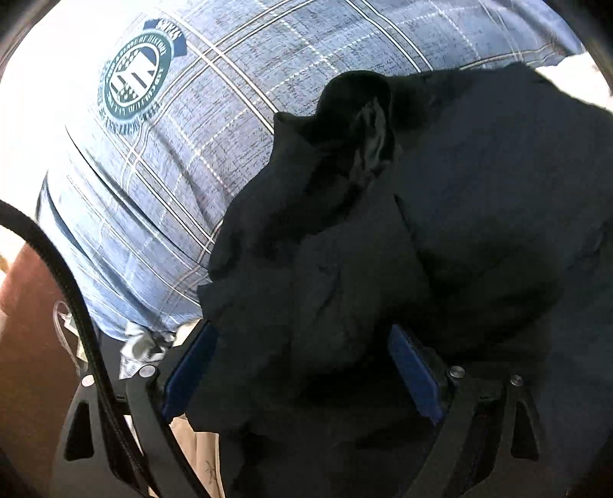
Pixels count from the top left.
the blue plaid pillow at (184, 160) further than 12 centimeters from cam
Yes.

